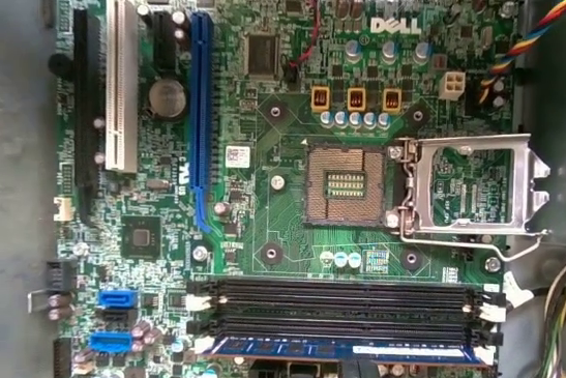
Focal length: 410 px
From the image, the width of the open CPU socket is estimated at 4.0 cm.
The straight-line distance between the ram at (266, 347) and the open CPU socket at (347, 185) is 9.3 cm.
